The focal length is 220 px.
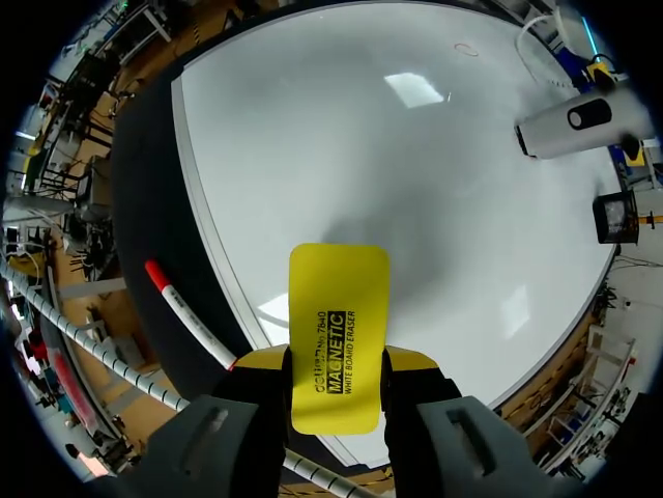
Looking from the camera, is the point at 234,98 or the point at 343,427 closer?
the point at 343,427

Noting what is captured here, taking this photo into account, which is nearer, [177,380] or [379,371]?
[379,371]

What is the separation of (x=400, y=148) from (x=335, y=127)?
5.8 centimetres

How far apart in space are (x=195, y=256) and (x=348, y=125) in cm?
17.9

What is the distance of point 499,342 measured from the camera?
16.3cm

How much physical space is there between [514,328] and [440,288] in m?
0.112

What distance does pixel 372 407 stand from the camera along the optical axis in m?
0.090

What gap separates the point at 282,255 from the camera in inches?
6.50

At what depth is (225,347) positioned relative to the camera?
0.561 ft

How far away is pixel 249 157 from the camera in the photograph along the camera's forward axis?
16.4 centimetres

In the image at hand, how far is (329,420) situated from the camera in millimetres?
89

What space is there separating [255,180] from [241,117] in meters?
0.071

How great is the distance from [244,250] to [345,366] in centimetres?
12.1

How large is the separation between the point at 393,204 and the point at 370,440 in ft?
0.773

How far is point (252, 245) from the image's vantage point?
16.5cm

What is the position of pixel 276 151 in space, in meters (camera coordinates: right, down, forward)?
(-0.051, -0.085, 0.164)

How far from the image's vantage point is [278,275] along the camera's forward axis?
0.542ft

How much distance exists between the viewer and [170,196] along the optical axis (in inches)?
6.65

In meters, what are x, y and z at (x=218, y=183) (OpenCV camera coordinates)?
(-0.104, -0.062, 0.165)

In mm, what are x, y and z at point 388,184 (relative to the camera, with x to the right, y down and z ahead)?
(41, -55, 163)
